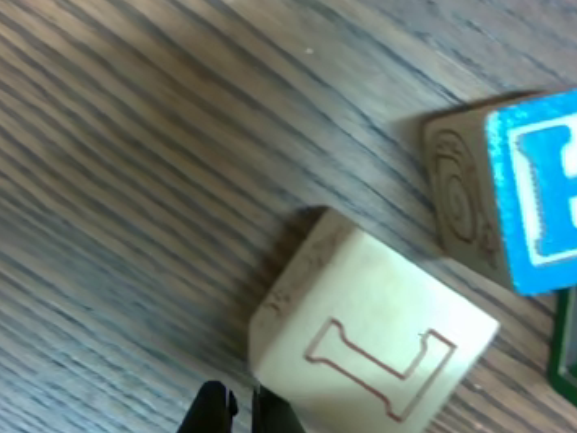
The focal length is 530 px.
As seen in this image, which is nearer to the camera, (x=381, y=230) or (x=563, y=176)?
(x=563, y=176)

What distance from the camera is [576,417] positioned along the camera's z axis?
0.123 meters

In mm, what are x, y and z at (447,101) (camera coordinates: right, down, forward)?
(33, -24, 112)

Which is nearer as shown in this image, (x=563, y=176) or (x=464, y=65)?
(x=563, y=176)

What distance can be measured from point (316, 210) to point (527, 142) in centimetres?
4.4

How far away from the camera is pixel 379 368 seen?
0.086m

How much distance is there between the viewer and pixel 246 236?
11.2 cm

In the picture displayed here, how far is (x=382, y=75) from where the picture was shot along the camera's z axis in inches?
4.36

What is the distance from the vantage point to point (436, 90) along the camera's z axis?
112mm

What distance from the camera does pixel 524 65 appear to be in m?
0.113

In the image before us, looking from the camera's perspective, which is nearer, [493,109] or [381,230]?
[493,109]

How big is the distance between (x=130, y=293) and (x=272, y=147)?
1.72 inches

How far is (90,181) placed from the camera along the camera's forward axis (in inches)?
4.27

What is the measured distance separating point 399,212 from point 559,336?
44mm

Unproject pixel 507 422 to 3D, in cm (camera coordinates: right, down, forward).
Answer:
(5.0, 4.7, 12.2)

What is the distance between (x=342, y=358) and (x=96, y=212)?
0.196 ft

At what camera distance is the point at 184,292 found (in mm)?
113

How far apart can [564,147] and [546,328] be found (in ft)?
0.172

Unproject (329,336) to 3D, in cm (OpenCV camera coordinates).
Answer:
(0.6, 1.9, 8.5)

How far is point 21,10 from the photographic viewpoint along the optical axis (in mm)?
103
